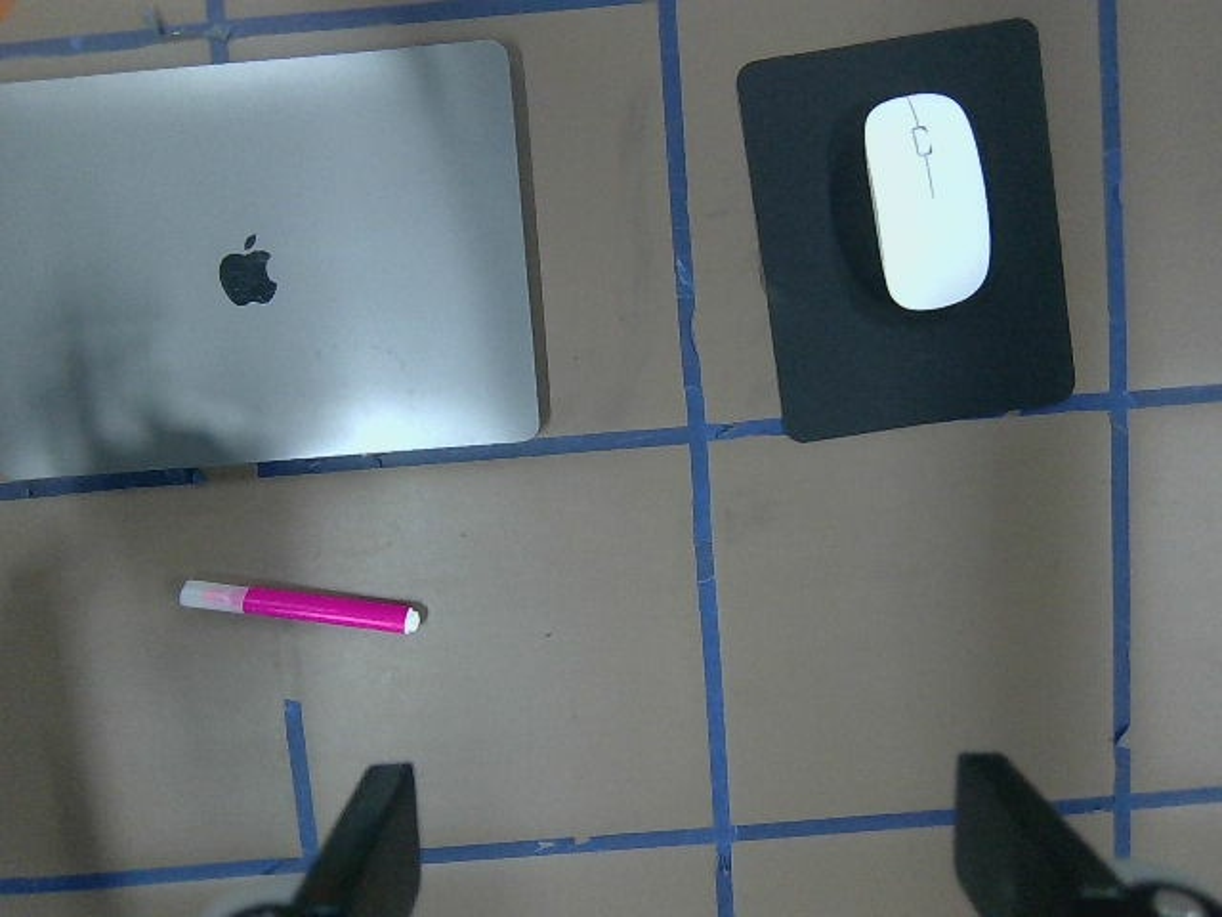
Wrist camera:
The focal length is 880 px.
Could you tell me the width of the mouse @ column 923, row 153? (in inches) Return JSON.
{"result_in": 2.4}
